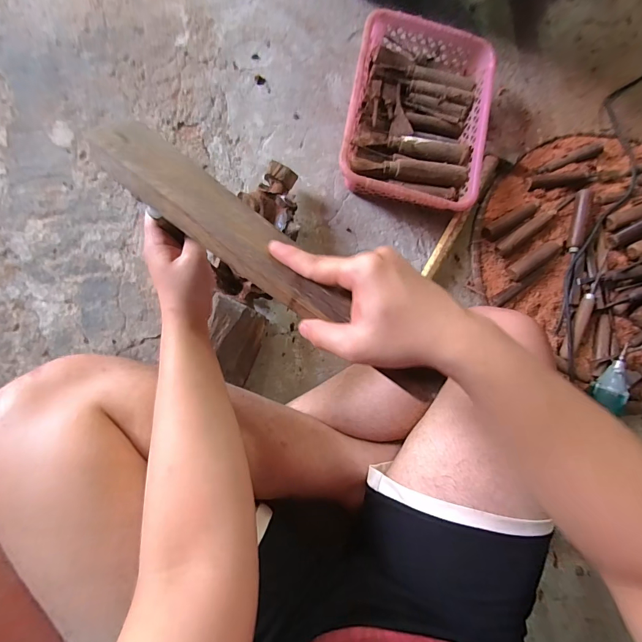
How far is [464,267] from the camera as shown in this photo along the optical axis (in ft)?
2.081

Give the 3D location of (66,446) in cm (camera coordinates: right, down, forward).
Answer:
(-21.5, 10.6, 29.8)

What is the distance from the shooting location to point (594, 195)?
0.606 m

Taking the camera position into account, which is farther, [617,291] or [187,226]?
[617,291]

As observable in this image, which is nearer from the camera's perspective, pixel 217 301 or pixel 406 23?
pixel 217 301

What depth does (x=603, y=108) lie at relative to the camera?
2.148 feet

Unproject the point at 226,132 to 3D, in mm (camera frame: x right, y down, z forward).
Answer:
(-164, -327, 612)

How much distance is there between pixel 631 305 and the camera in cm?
60.4

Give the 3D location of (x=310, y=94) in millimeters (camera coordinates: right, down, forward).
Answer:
(-19, -398, 620)

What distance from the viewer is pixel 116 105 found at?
23.68 inches

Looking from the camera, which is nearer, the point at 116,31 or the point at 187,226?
the point at 187,226

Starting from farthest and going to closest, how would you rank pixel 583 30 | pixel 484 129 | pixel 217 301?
pixel 583 30 → pixel 484 129 → pixel 217 301

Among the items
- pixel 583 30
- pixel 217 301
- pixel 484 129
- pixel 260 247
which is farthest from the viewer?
pixel 583 30

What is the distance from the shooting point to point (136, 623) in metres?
0.243

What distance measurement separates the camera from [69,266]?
0.576 metres

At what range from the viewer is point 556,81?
2.136ft

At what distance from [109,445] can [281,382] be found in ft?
0.957

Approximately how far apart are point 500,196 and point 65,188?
739mm

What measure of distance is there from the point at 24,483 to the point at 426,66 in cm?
78.6

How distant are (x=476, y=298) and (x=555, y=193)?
0.771ft

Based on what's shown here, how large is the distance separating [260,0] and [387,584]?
89.3cm

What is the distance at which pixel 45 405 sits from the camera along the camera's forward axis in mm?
315

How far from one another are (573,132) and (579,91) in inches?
3.01
